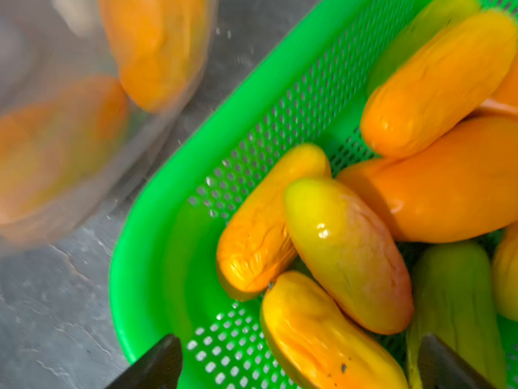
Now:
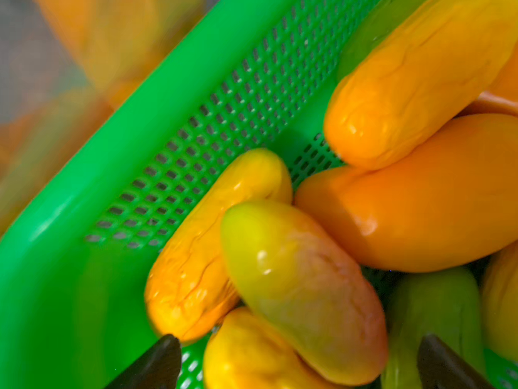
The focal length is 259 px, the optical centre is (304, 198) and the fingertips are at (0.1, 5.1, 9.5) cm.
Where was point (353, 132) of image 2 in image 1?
[385, 127]
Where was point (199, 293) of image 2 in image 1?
[262, 251]
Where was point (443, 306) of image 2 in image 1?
[458, 272]
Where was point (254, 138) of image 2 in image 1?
[300, 137]
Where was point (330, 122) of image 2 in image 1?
[366, 120]
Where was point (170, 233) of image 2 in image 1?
[235, 208]
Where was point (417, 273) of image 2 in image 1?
[436, 244]
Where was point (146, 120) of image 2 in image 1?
[236, 116]
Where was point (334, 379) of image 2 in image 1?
[369, 327]
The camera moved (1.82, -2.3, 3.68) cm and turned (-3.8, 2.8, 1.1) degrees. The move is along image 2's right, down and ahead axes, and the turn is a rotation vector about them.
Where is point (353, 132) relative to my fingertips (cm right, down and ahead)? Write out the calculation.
Same point in image 1: (385, 127)
Lens distortion: small
Without the rotation = (385, 127) rotated by (3.8, -2.8, -1.1) degrees = (371, 108)
Disparity in y = 108 - 132 = -24 px
Pixels from centre = 108 - 198 = -90 px
Depth = (focal length · move down - pixels from centre · move ahead) / disparity = (259 · (-2.3) - (-90) · 3.68) / (-24) = (-595.7 - (-331.2)) / (-24) = -264.5 / (-24) = 11.0 cm
Right of the camera ≈ 2.1 cm
Down from the camera ≈ -2.6 cm
Offset = (right, down, depth) - fingertips = (2.1, -2.6, 11.0) - (0.1, 5.1, 9.5) = (2.0, -7.7, 1.5) cm
Would the fingertips close on that exact spot? no
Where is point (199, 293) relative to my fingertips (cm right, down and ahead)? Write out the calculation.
Same point in image 1: (262, 251)
Lens distortion: small
Without the rotation = (262, 251) rotated by (3.8, -2.8, -1.1) degrees = (250, 235)
Disparity in y = 235 - 293 = -58 px
Pixels from centre = 235 - 198 = 37 px
Depth = (focal length · move down - pixels from centre · move ahead) / disparity = (259 · (-2.3) - 37 · 3.68) / (-58) = (-595.7 - 136.16) / (-58) = -731.86 / (-58) = 12.6 cm
Right of the camera ≈ -5.1 cm
Down from the camera ≈ 4.3 cm
Offset = (right, down, depth) - fingertips = (-5.1, 4.3, 12.6) - (0.1, 5.1, 9.5) = (-5.2, -0.8, 3.1) cm
Would the fingertips close on that exact spot? no
